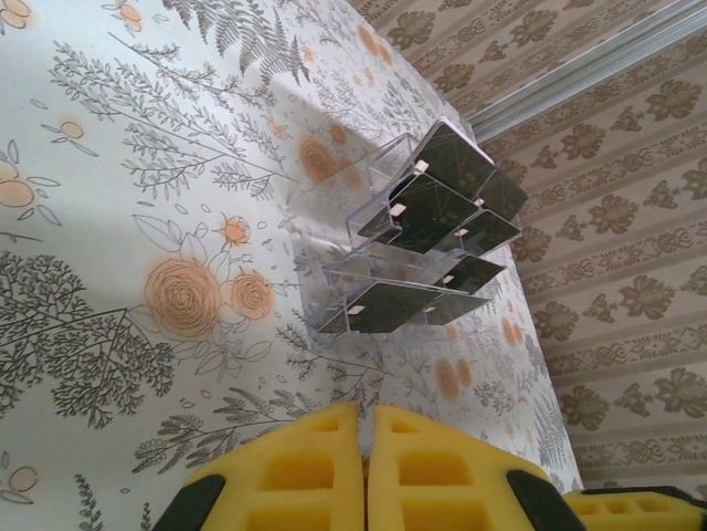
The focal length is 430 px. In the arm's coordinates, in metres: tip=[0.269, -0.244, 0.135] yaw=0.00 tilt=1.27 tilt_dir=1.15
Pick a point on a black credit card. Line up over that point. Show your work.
Black credit card: at (428, 210)
Going straight down, the gripper lands at: (106, 479)
Offset right in the picture: about 0.114 m
Offset up in the picture: about 0.161 m
Picture right, in the arm's axes = (cos(yaw), sin(yaw)) = (cos(0.00), sin(0.00)) = (1.000, 0.000)
Picture up, in the arm's axes = (-sin(yaw), cos(yaw)) = (0.000, 1.000)
Move = offset right * picture right + offset up * picture up = 0.114 * (1.000, 0.000) + 0.161 * (0.000, 1.000) = (0.114, 0.161) m
New position = tip + move = (0.269, -0.244) + (0.114, 0.161) = (0.383, -0.083) m
Distance to move = sqrt(0.114^2 + 0.161^2) = 0.197 m
Already lined up (within 0.02 m)? 0.197 >= 0.02, so no
